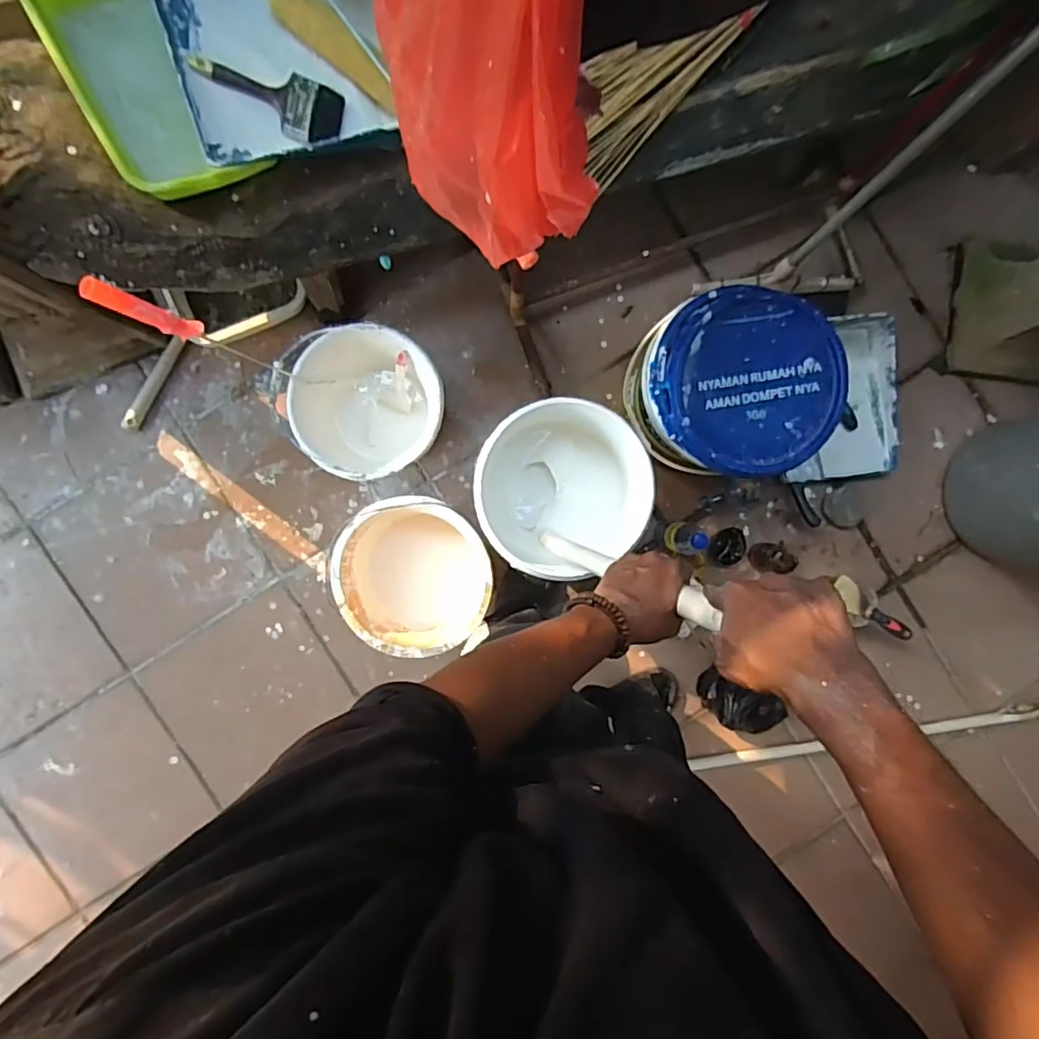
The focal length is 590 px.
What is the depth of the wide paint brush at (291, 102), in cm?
88.5
